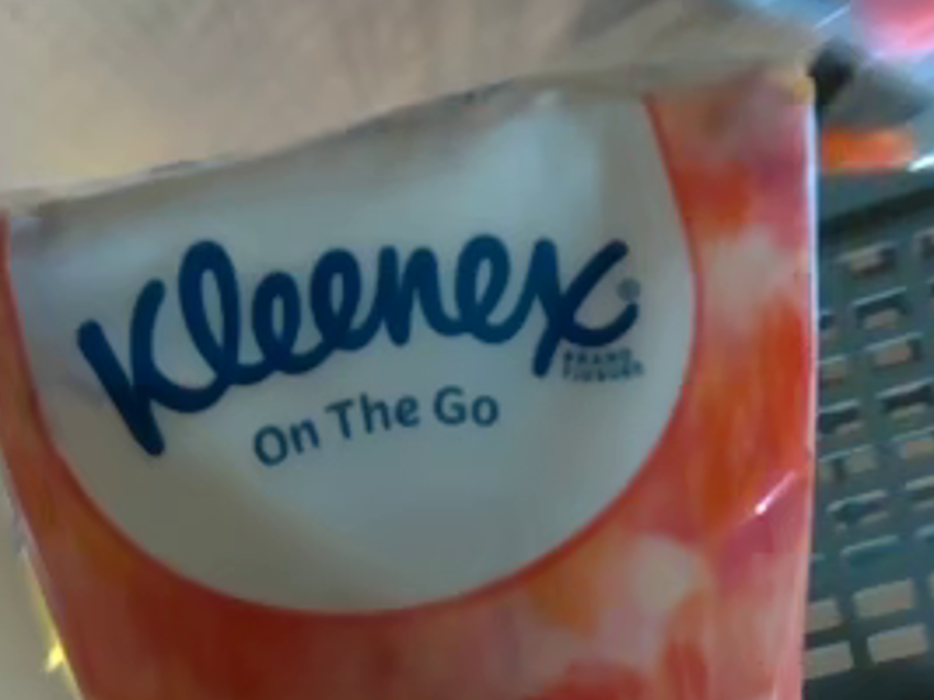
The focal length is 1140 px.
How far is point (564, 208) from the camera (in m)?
0.065
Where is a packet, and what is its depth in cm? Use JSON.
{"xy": [393, 369], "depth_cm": 6.4}
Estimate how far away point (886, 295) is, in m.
0.544
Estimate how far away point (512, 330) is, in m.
0.064
